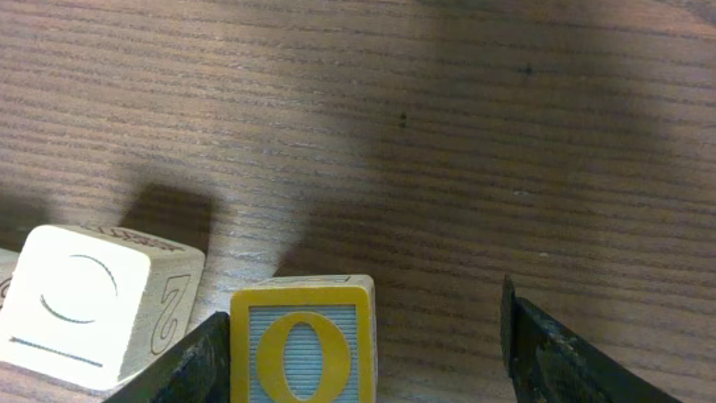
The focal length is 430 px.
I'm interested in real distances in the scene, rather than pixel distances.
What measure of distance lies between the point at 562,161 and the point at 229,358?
0.323ft

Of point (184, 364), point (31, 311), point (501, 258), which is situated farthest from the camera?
point (501, 258)

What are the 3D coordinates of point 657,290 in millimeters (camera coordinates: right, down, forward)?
(79, 23, 113)

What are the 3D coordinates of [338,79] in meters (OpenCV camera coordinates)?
(-0.006, -0.036, 0.125)

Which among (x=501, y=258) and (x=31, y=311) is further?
(x=501, y=258)

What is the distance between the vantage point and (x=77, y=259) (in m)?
0.094

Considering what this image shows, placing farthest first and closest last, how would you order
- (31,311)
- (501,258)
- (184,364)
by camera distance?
(501,258)
(31,311)
(184,364)

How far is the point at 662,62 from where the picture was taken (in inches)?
4.69

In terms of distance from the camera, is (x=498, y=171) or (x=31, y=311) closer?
(x=31, y=311)

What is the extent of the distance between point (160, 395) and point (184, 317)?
0.055m

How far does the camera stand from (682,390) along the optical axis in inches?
4.34

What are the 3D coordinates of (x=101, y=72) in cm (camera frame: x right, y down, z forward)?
(-7.9, -4.0, 13.0)

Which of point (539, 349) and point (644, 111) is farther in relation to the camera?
point (644, 111)

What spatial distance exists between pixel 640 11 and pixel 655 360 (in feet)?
0.318

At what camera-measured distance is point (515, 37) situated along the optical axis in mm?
123

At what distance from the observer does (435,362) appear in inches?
4.54

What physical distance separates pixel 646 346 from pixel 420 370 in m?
0.059

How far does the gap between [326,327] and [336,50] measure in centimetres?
7.9

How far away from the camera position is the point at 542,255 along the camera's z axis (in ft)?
0.380

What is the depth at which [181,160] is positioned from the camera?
0.413ft

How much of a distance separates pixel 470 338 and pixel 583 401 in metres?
0.050

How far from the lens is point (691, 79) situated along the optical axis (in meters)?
0.118

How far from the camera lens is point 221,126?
4.96 inches
